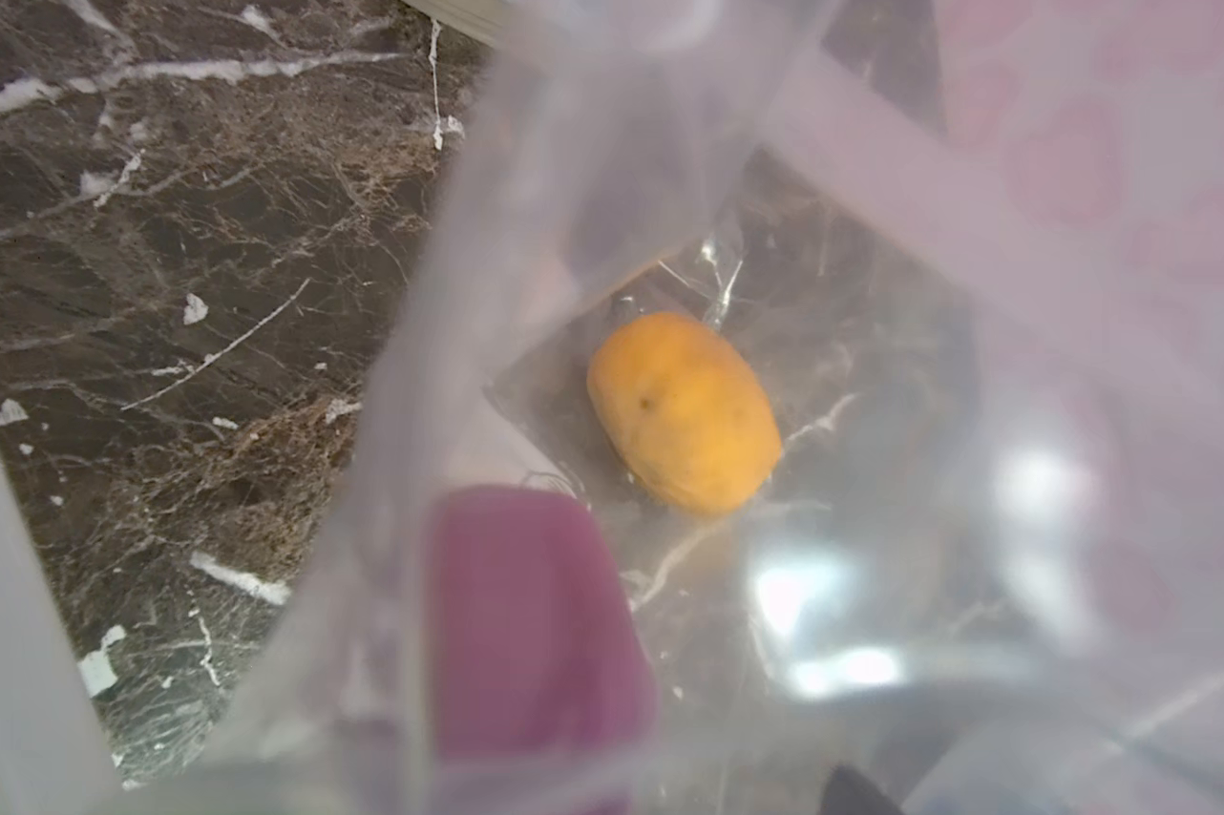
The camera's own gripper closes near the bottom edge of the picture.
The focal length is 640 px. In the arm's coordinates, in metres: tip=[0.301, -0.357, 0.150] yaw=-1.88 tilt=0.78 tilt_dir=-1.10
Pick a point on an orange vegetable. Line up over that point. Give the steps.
Orange vegetable: at (676, 391)
Going straight down, the gripper lands at: (293, 626)
Offset right in the image ≈ 0.127 m
Offset up in the image ≈ 0.074 m
Image right, in the arm's axes = (cos(yaw), sin(yaw)) = (cos(-1.88), sin(-1.88)) = (-0.304, -0.953)
Image up, in the arm's axes = (-sin(yaw), cos(yaw)) = (0.953, -0.304)
Move = offset right × image right + offset up × image up = 0.127 × (-0.304, -0.953) + 0.074 × (0.953, -0.304) = (0.032, -0.144) m
New position = tip + move = (0.301, -0.357) + (0.032, -0.144) = (0.333, -0.501) m
Distance to move = √(0.032² + (-0.144)²) = 0.148 m
Lined up already (within 0.02 m)? 0.148 ≥ 0.02, so no
